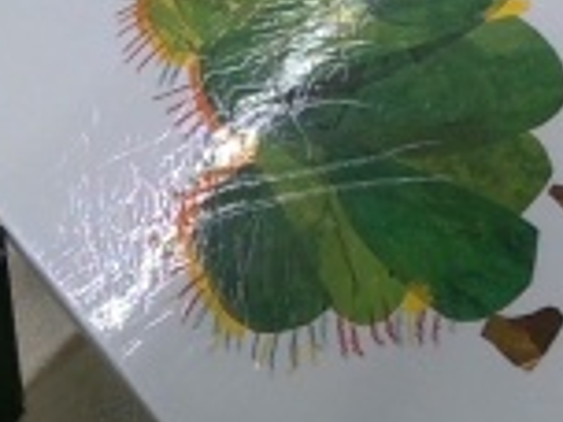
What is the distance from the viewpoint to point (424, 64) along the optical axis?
8.4 centimetres

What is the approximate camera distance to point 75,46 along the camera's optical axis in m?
0.102

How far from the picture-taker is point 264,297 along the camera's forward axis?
85mm

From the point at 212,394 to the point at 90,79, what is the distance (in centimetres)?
4.3

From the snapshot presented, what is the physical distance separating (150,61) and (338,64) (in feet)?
0.078

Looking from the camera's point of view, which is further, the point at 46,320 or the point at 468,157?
the point at 46,320

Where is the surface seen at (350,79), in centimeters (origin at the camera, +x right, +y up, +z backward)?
(0.8, 1.5, -9.0)

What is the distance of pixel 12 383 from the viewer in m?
0.094

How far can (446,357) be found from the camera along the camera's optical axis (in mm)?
72

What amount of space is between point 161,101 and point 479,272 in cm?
4.4

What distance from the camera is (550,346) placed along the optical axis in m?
0.073

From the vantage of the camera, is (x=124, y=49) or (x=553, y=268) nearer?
(x=553, y=268)

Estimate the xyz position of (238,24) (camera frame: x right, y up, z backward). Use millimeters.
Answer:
(-5, 23, -99)

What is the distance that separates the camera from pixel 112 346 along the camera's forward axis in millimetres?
86

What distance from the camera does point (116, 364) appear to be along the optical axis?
0.280 ft

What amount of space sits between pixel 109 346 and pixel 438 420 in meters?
0.036

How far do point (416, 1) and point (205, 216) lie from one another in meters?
0.033

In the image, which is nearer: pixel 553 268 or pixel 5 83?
pixel 553 268

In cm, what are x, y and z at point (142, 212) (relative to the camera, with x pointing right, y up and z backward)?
(-1.6, 0.0, -9.2)

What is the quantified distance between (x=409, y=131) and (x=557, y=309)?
2.3cm

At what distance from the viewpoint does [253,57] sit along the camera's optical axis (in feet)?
0.320
